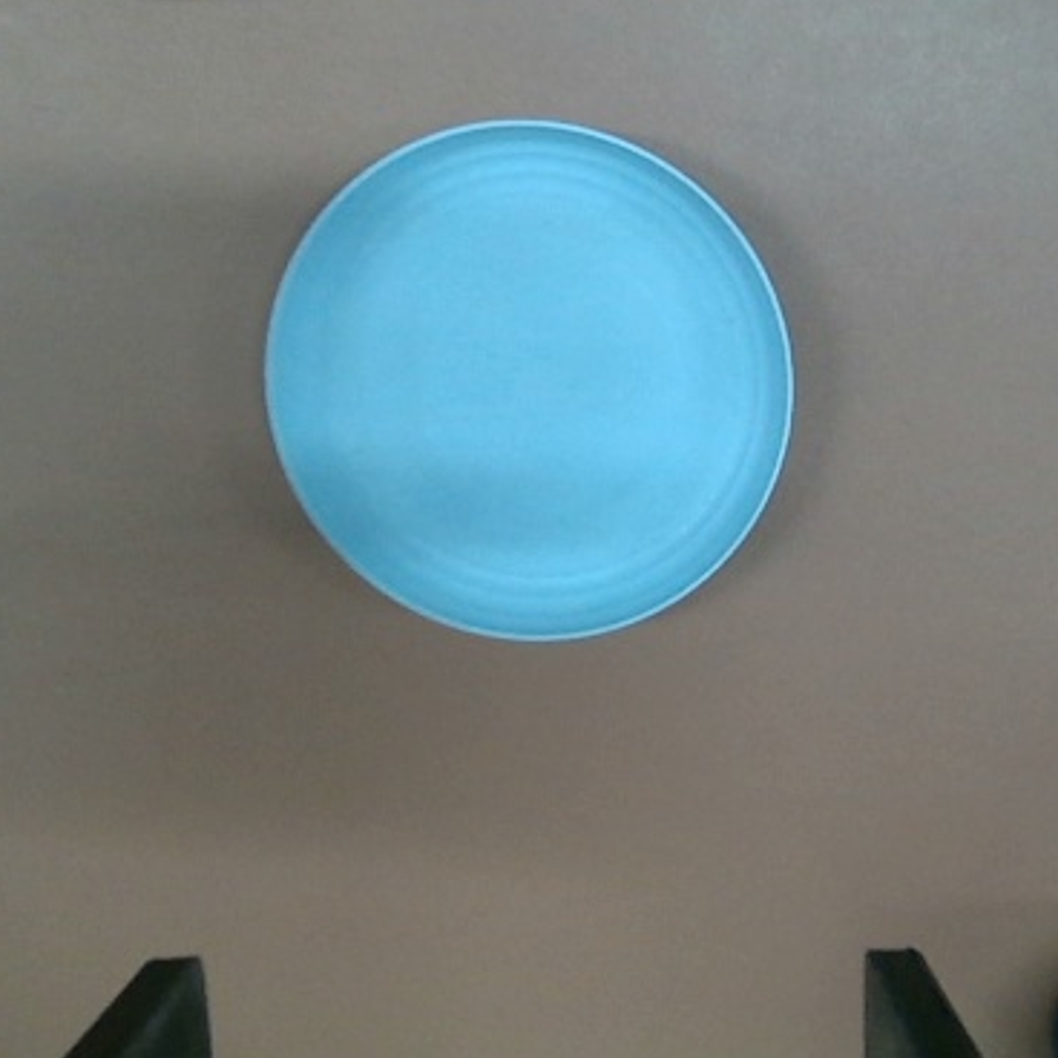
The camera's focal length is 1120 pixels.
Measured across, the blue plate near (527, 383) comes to 206 millimeters.
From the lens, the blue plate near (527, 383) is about 440 millimeters away.
